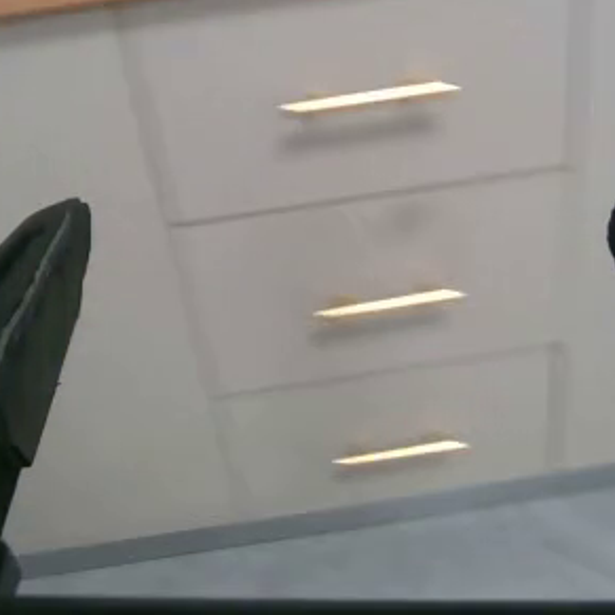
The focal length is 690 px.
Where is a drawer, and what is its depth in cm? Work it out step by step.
Position in the image: (455, 22)
Endpoints: (155, 113), (565, 52)
Size in pixels = sqrt((565 - 155)^2 + (113 - 52)^2) = 415 px
Real size: about 37.7 cm
Depth = focal length * real size / size in pixels = 690 * 37.7 / 415 = 62.7 cm
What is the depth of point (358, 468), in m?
0.86
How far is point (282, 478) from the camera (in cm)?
86.1
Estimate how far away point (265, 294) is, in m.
0.72
